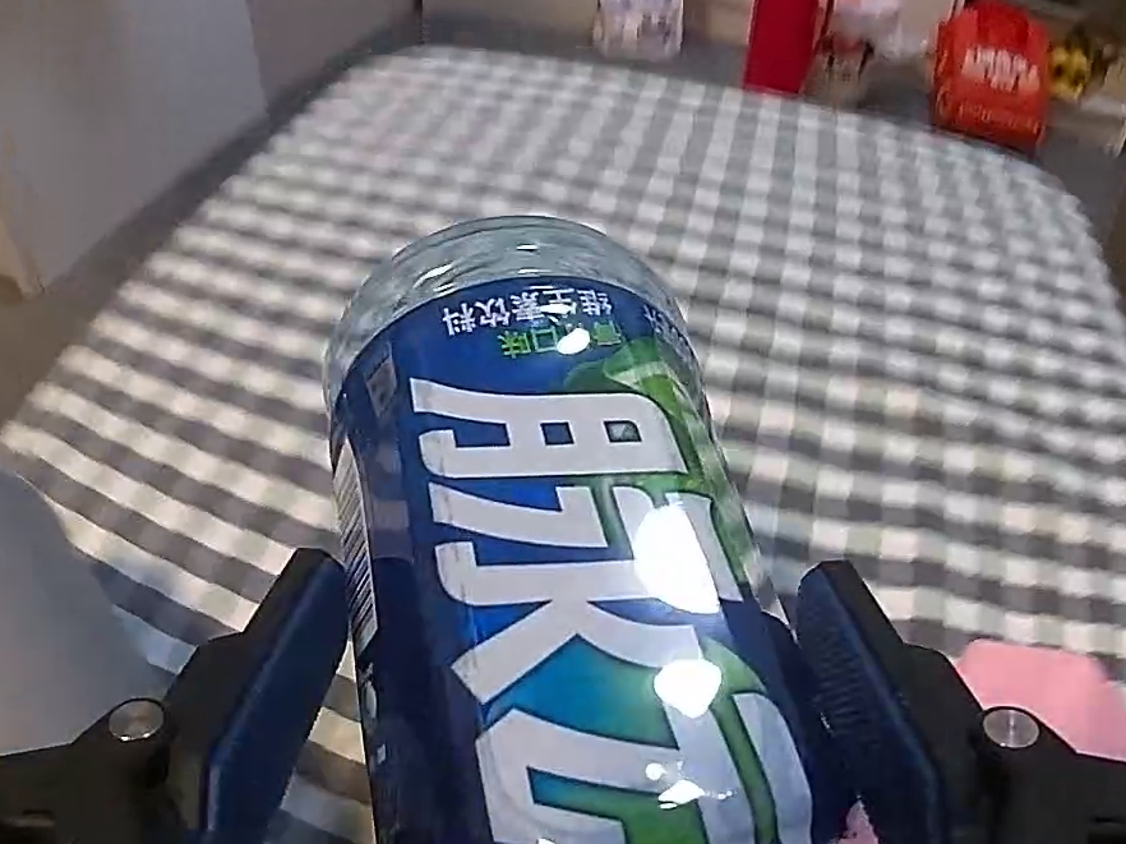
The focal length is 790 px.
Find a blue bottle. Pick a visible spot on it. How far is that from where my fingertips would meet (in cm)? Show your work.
Where the fingertips would meet: at (582, 575), depth ≈ 12.9 cm
Blue bottle: at (593, 725), depth ≈ 8.3 cm
Forward = object depth - fingertip depth = 8.3 - 12.9 = -4.6 cm
Right of the fingertips ≈ 0.1 cm
Down from the fingertips ≈ 0.5 cm
Straight-line distance = sqrt(forward^2 + right^2 + down^2) = sqrt((-4.6)^2 + 0.1^2 + 0.5^2) = 4.6 cm
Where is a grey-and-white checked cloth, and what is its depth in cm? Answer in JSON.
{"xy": [905, 322], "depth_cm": 27.0}
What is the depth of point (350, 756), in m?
0.162
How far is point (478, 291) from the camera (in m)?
0.122
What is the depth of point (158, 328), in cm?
25.9
